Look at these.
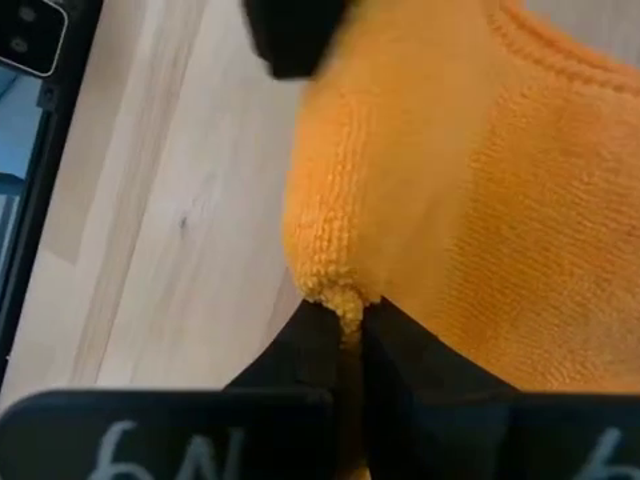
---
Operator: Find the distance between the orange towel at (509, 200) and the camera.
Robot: 5.4 inches
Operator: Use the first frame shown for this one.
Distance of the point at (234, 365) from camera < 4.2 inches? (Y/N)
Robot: N
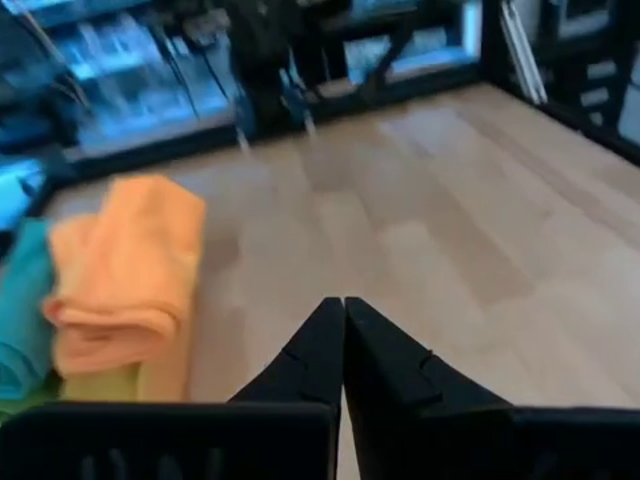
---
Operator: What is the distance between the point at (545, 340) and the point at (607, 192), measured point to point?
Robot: 8.4 inches
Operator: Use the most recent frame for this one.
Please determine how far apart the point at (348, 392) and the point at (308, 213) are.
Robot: 16.4 inches
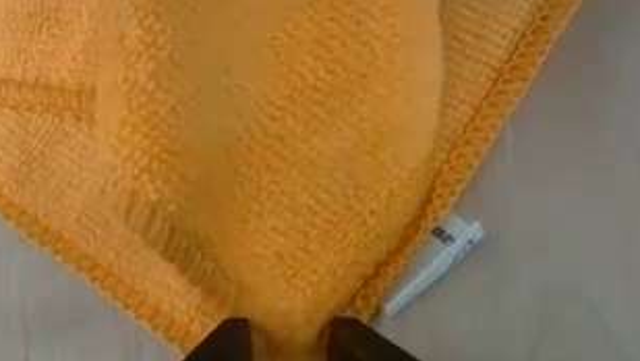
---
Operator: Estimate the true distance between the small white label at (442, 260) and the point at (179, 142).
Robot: 2.1 inches
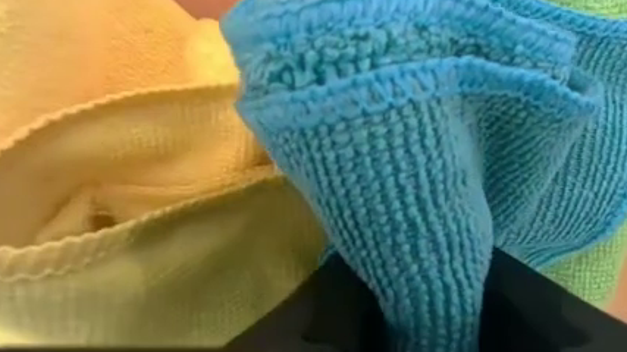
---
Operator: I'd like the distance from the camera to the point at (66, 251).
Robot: 3.5 inches
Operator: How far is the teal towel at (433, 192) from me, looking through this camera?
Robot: 2.8 inches
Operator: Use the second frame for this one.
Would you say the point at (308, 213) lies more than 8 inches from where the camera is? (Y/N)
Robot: Y
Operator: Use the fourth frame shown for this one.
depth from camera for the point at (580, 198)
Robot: 4.1 inches
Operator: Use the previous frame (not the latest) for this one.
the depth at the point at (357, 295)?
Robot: 4.9 inches
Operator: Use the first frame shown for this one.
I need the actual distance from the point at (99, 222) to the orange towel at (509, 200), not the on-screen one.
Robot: 8.3 inches
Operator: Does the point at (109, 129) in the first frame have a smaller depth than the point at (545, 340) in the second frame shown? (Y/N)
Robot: Y
